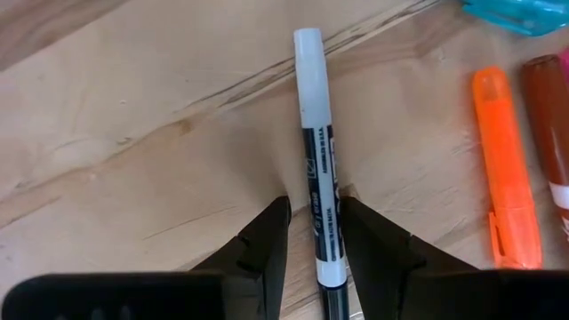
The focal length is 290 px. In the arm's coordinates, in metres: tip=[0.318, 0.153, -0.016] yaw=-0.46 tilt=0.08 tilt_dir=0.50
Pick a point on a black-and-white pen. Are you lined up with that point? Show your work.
Black-and-white pen: at (315, 160)
Going straight down, the gripper lands at: (314, 210)
Error right in the image ≈ -0.003 m
Error up in the image ≈ 0.024 m
Image right, in the arm's axes = (cos(yaw), sin(yaw)) = (cos(-0.46), sin(-0.46)) = (0.896, -0.444)
Image up, in the arm's axes = (-sin(yaw), cos(yaw)) = (0.444, 0.896)
Move = error right × image right + error up × image up = -0.003 × (0.896, -0.444) + 0.024 × (0.444, 0.896) = (0.008, 0.023) m
New position = tip + move = (0.318, 0.153) + (0.008, 0.023) = (0.326, 0.176) m
Length of the move = √(0.008² + 0.023²) = 0.024 m
Lined up (within 0.02 m)? 0.024 ≥ 0.02, so no
